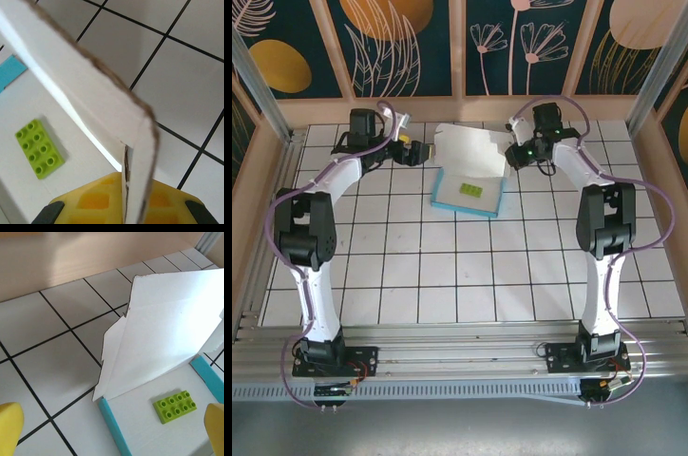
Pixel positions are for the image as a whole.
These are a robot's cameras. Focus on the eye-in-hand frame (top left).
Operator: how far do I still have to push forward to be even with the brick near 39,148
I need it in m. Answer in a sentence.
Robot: The remaining forward travel before the fingers are even with the brick near 39,148 is 0.100 m.
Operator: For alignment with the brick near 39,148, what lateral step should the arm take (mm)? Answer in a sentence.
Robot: Measured left/right from the fingertips, the brick near 39,148 sits 93 mm to the left.
